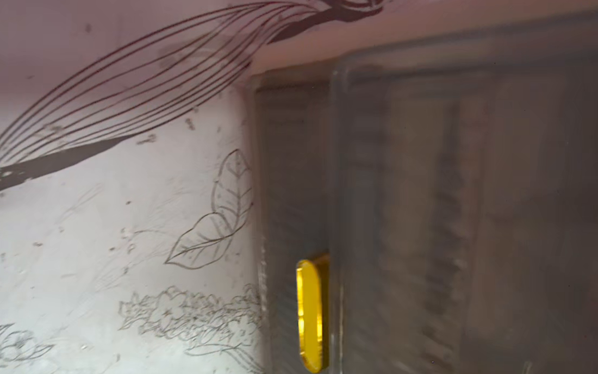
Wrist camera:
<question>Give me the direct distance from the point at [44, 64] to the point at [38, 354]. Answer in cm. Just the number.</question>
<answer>11.6</answer>
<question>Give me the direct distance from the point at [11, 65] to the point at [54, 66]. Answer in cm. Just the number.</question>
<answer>1.5</answer>
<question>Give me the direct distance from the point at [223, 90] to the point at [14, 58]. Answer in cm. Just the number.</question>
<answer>9.2</answer>
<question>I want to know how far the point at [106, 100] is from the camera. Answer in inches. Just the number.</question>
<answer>5.6</answer>
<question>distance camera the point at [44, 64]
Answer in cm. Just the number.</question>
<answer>12.4</answer>
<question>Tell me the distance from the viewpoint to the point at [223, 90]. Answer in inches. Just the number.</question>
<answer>7.1</answer>
